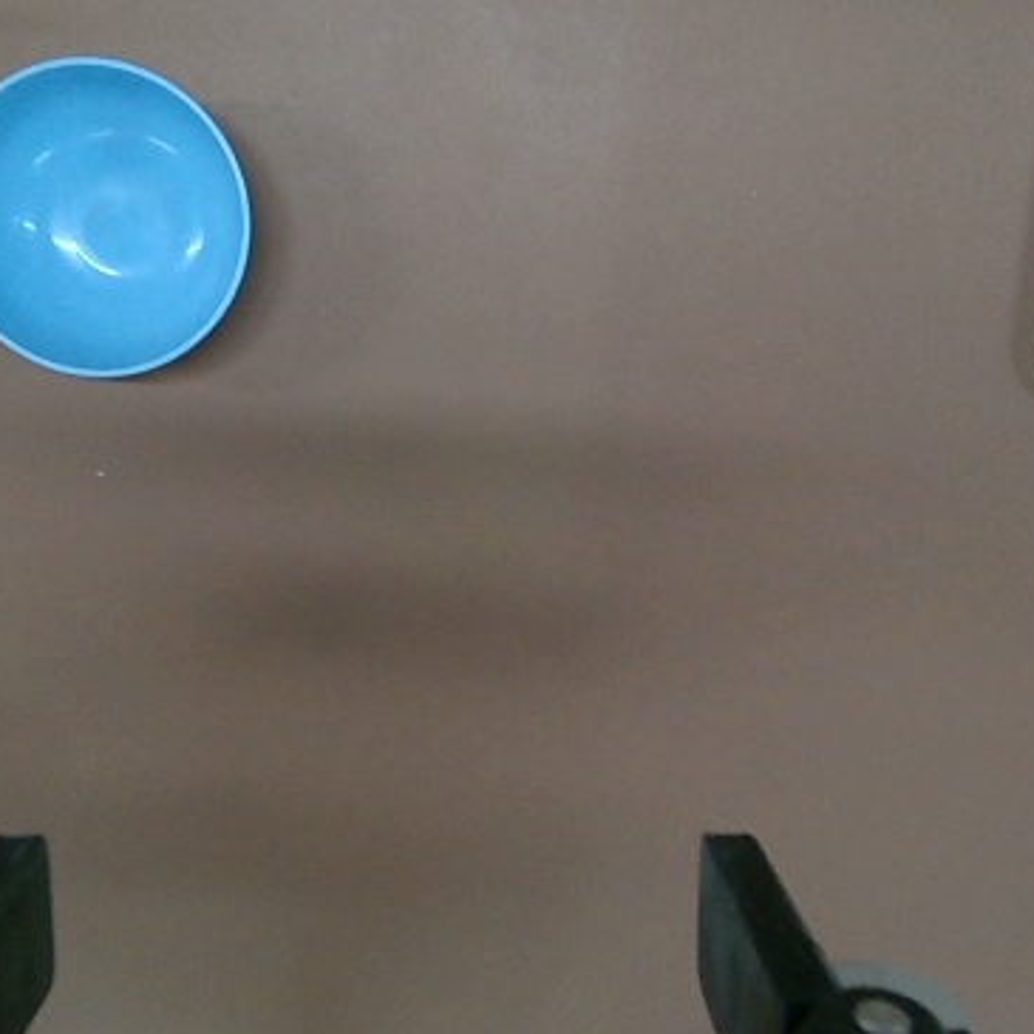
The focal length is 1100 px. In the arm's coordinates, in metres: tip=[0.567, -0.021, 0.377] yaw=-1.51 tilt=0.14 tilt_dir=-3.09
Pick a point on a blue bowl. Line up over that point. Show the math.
Blue bowl: pixel (89, 188)
Spot straight below the gripper: (427, 395)
Gap right in the image ≈ -0.152 m
Gap up in the image ≈ 0.102 m
Image right, in the arm's axes = (cos(yaw), sin(yaw)) = (cos(-1.51), sin(-1.51)) = (0.061, -0.998)
Image up, in the arm's axes = (-sin(yaw), cos(yaw)) = (0.998, 0.061)
Move = gap right * image right + gap up * image up = -0.152 * (0.061, -0.998) + 0.102 * (0.998, 0.061) = (0.093, 0.158) m
Target = tip + move = (0.567, -0.021) + (0.093, 0.158) = (0.660, 0.137) m
Distance to move = sqrt(0.093^2 + 0.158^2) = 0.183 m
Lined up already (within 0.02 m)? 0.183 >= 0.02, so no
